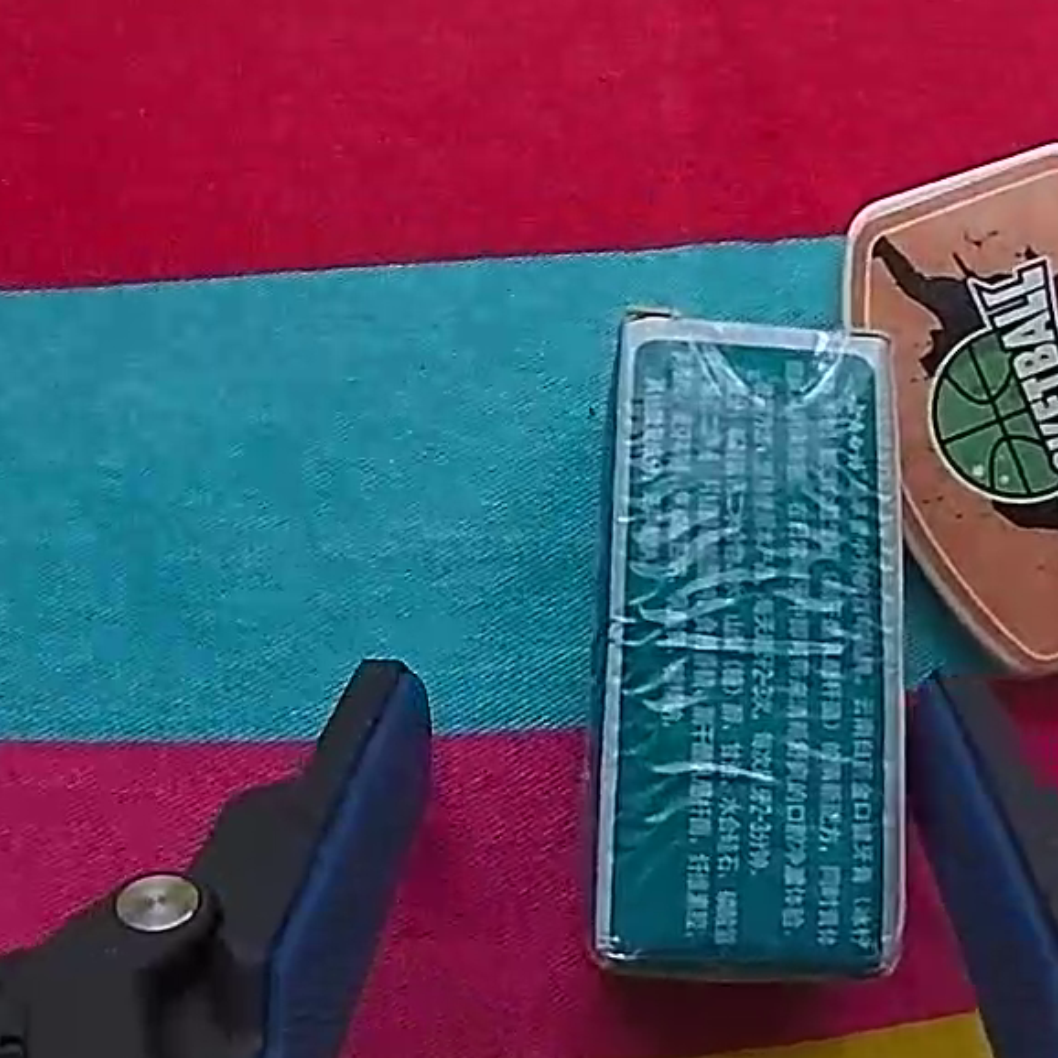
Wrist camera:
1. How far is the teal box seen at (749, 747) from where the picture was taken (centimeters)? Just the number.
10.5
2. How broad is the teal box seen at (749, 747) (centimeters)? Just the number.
3.0
